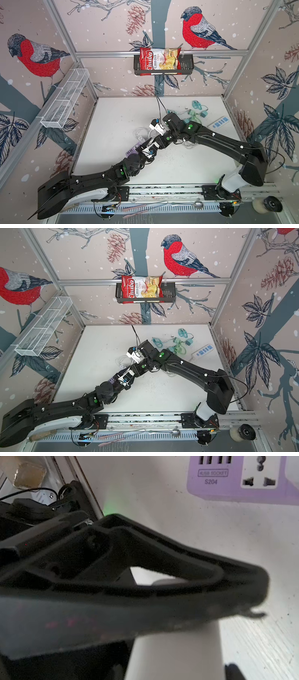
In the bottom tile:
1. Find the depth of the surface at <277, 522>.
9.9 in
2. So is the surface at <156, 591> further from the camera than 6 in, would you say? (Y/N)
N
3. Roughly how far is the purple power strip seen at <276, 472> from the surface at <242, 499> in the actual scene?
1.6 in
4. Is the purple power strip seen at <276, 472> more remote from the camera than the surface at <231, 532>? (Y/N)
N
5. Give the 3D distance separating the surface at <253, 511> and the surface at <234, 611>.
8.6 in
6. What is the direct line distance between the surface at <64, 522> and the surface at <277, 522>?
8.0 in
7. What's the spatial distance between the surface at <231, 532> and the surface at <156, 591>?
8.7 in
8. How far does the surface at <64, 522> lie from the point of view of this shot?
5.0 in
